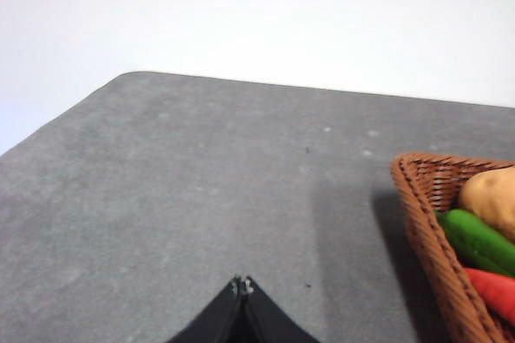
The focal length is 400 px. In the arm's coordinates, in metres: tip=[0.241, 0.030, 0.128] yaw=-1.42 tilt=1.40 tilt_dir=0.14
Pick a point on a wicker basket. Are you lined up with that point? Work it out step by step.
Wicker basket: at (433, 231)
Spot straight below the gripper: below the image
Offset right in the image: about 0.131 m
Offset up in the image: about 0.132 m
Image right, in the arm's axes = (cos(yaw), sin(yaw)) = (cos(-1.42), sin(-1.42)) = (0.150, -0.989)
Image up, in the arm's axes = (-sin(yaw), cos(yaw)) = (0.989, 0.150)
Move = offset right * image right + offset up * image up = 0.131 * (0.150, -0.989) + 0.132 * (0.989, 0.150) = (0.150, -0.110) m
Target = tip + move = (0.241, 0.030) + (0.150, -0.110) = (0.391, -0.080) m
Length of the move = sqrt(0.150^2 + (-0.110)^2) = 0.186 m
Lined up (within 0.02 m)? 0.186 >= 0.02, so no
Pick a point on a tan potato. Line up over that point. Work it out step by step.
Tan potato: at (496, 194)
Spot straight below the gripper: below the image
Offset right in the image: about 0.211 m
Offset up in the image: about 0.198 m
Image right, in the arm's axes = (cos(yaw), sin(yaw)) = (cos(-1.42), sin(-1.42)) = (0.150, -0.989)
Image up, in the arm's axes = (-sin(yaw), cos(yaw)) = (0.989, 0.150)
Move = offset right * image right + offset up * image up = 0.211 * (0.150, -0.989) + 0.198 * (0.989, 0.150) = (0.227, -0.179) m
Target = tip + move = (0.241, 0.030) + (0.227, -0.179) = (0.468, -0.149) m
Length of the move = sqrt(0.227^2 + (-0.179)^2) = 0.289 m
Lined up already (within 0.02 m)? 0.289 >= 0.02, so no
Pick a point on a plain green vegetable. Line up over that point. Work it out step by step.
Plain green vegetable: at (480, 240)
Spot straight below the gripper: below the image
Offset right in the image: about 0.191 m
Offset up in the image: about 0.164 m
Image right, in the arm's axes = (cos(yaw), sin(yaw)) = (cos(-1.42), sin(-1.42)) = (0.150, -0.989)
Image up, in the arm's axes = (-sin(yaw), cos(yaw)) = (0.989, 0.150)
Move = offset right * image right + offset up * image up = 0.191 * (0.150, -0.989) + 0.164 * (0.989, 0.150) = (0.191, -0.164) m
Target = tip + move = (0.241, 0.030) + (0.191, -0.164) = (0.432, -0.134) m
Length of the move = sqrt(0.191^2 + (-0.164)^2) = 0.252 m
Lined up already (within 0.02 m)? 0.252 >= 0.02, so no
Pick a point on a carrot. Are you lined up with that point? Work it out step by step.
Carrot: at (492, 292)
Spot straight below the gripper: below the image
Offset right in the image: about 0.179 m
Offset up in the image: about 0.117 m
Image right, in the arm's axes = (cos(yaw), sin(yaw)) = (cos(-1.42), sin(-1.42)) = (0.150, -0.989)
Image up, in the arm's axes = (-sin(yaw), cos(yaw)) = (0.989, 0.150)
Move = offset right * image right + offset up * image up = 0.179 * (0.150, -0.989) + 0.117 * (0.989, 0.150) = (0.143, -0.159) m
Target = tip + move = (0.241, 0.030) + (0.143, -0.159) = (0.384, -0.129) m
Length of the move = sqrt(0.143^2 + (-0.159)^2) = 0.214 m
Lined up (within 0.02 m)? 0.214 >= 0.02, so no
